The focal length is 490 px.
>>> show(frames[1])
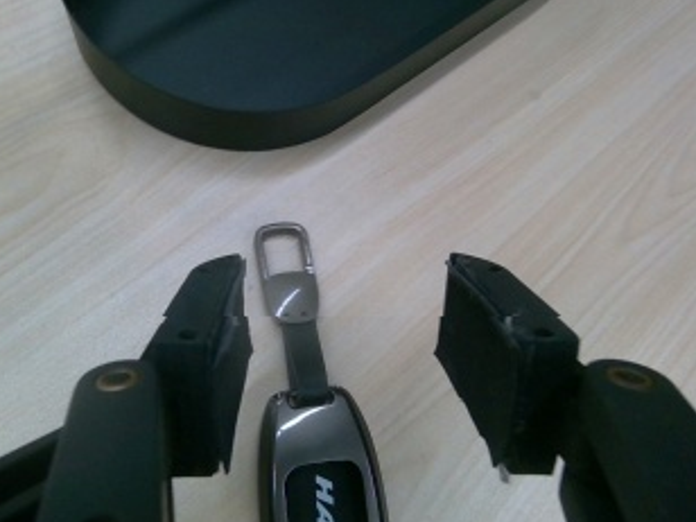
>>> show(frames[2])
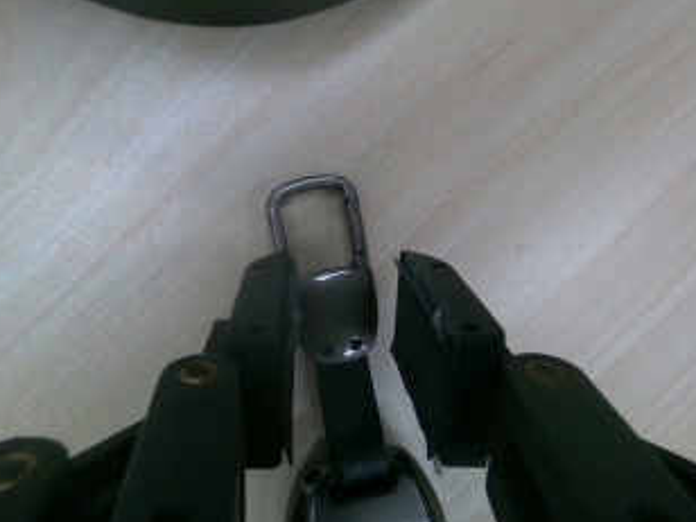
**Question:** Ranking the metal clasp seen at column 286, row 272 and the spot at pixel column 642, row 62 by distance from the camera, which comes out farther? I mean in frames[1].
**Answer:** the spot at pixel column 642, row 62

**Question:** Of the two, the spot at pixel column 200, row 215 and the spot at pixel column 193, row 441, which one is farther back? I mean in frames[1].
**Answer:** the spot at pixel column 200, row 215

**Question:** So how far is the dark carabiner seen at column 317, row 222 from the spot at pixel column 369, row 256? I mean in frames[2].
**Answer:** 0.015 metres

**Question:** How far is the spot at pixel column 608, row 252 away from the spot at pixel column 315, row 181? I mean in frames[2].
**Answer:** 0.082 metres

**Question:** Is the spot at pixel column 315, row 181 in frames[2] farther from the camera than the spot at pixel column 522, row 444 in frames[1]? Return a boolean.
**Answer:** true

